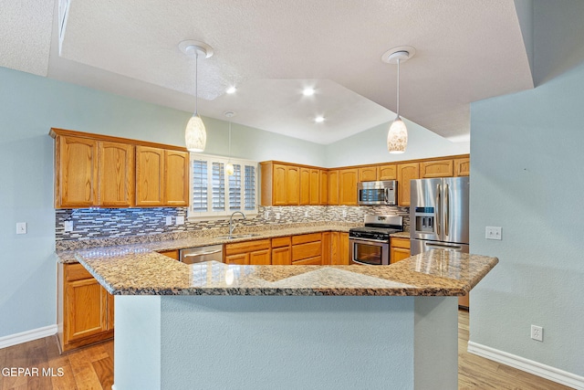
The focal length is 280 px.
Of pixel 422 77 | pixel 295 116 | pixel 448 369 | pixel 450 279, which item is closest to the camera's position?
pixel 450 279

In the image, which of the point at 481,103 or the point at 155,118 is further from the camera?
the point at 155,118

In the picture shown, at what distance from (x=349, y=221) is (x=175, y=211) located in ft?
11.5

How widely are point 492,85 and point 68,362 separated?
429 centimetres

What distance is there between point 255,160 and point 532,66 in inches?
147

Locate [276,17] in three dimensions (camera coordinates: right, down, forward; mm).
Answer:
(-83, -917, 1433)

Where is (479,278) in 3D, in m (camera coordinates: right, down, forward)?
(0.93, 0.41, 1.37)

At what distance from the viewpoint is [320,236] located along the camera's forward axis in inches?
204

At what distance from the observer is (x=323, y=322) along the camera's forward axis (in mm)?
1302

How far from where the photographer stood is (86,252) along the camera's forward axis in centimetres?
240

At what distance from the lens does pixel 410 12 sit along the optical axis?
1375 mm

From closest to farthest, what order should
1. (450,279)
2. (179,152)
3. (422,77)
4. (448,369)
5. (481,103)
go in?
1. (450,279)
2. (448,369)
3. (422,77)
4. (481,103)
5. (179,152)

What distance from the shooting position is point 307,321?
1304mm

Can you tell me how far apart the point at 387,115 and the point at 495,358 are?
12.4ft

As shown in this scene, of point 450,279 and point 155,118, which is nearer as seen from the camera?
point 450,279

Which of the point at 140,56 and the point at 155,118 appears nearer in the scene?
the point at 140,56

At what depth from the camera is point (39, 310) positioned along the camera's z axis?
9.32ft

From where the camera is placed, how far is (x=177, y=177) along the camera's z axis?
351 cm

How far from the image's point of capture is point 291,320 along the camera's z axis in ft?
4.28

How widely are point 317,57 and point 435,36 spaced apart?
0.70 m

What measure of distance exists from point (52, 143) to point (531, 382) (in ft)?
16.1

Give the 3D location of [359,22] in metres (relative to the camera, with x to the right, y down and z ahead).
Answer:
(0.36, -0.91, 1.46)

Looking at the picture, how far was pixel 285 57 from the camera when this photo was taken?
183 centimetres
